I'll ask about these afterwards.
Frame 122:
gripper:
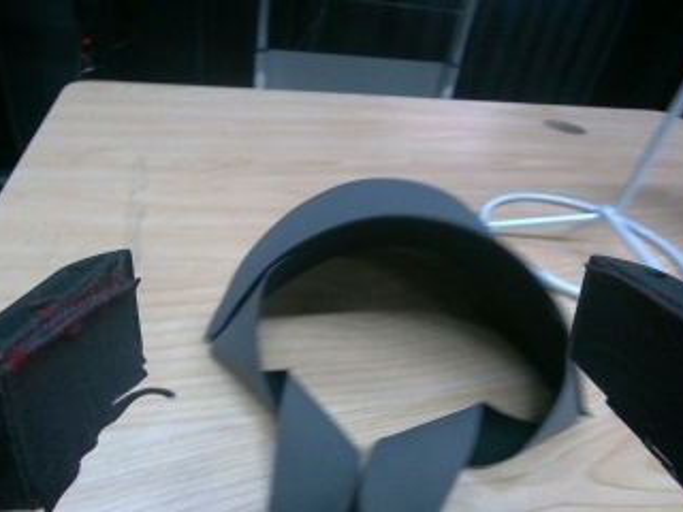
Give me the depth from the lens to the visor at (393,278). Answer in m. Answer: 0.264 m.
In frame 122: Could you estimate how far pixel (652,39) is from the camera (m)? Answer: 1.400 m.
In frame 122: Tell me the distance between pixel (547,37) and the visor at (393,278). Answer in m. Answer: 2.536 m.
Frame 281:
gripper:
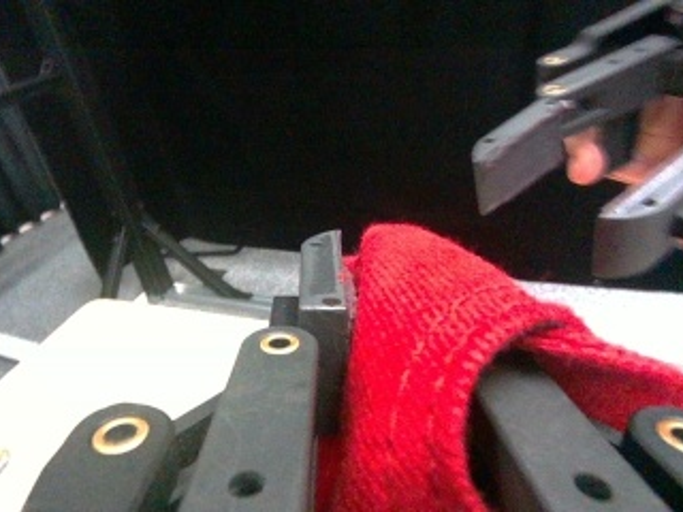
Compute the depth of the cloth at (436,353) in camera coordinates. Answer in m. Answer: 0.070 m.
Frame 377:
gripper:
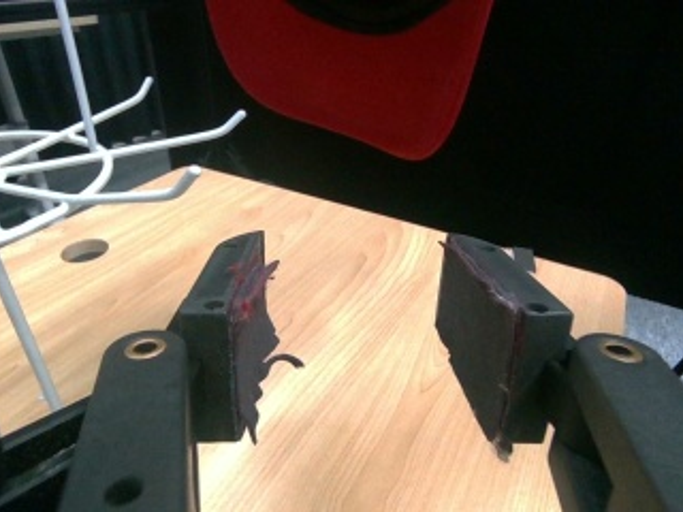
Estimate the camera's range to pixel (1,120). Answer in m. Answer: 1.564 m.
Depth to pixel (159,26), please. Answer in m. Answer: 1.379 m.
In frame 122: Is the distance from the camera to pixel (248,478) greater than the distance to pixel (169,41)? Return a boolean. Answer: False
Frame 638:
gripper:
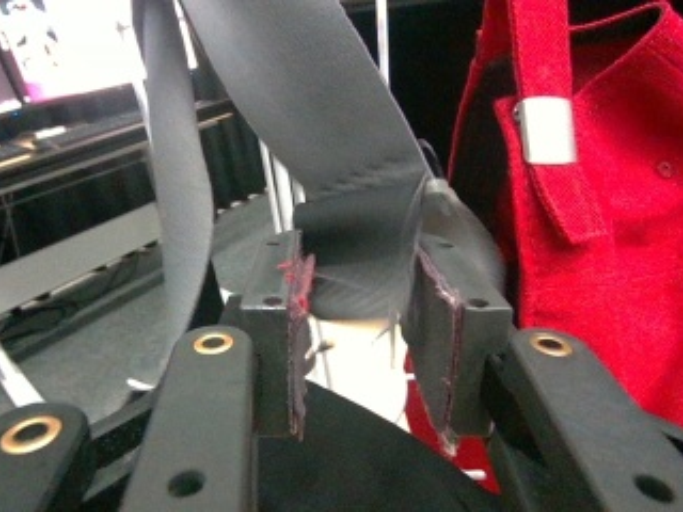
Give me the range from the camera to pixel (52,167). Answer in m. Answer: 1.008 m.
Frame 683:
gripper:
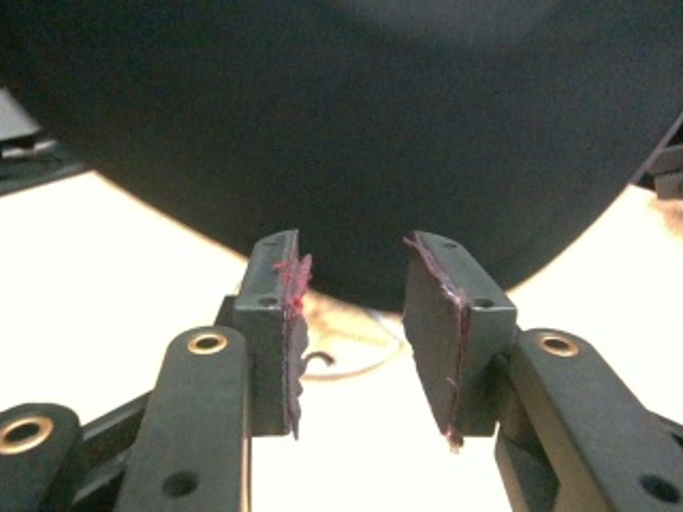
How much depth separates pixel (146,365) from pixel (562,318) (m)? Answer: 0.072 m.
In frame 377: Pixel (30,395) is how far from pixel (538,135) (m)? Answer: 1.220 m.
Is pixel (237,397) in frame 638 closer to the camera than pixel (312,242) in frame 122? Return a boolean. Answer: True
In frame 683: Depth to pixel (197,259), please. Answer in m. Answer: 0.381 m.
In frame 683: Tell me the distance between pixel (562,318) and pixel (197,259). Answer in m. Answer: 0.290 m.
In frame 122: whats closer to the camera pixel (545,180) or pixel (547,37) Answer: Pixel (545,180).
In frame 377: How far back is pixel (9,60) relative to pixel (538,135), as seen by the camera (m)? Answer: 0.663 m.
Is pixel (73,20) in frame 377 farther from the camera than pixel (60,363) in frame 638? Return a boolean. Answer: False
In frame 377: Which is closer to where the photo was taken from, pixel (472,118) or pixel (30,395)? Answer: Pixel (30,395).
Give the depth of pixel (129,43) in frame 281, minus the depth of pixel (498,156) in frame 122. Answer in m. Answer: 0.831 m.
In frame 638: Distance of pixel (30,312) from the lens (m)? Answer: 1.922 m.
